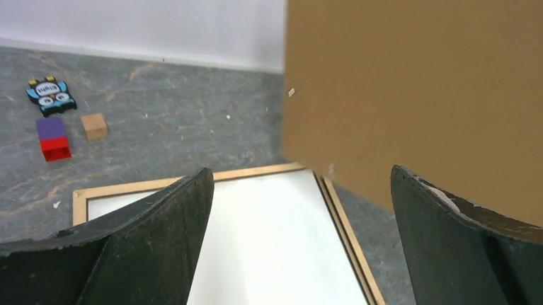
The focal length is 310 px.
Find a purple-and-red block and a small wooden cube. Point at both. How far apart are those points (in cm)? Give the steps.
Purple-and-red block: at (51, 126), depth ≈ 46.4 cm
Small wooden cube: at (94, 124), depth ≈ 49.7 cm
Offset across the image ≈ 4.4 cm
Depth offset = 49.7 − 46.4 = 3.3 cm
Distance = √(offset across the image² + depth offset²) = √(4.4² + 3.3²) = 5.5 cm
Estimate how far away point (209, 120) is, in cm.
63.0
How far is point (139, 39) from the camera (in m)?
0.642
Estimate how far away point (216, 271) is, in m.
0.464
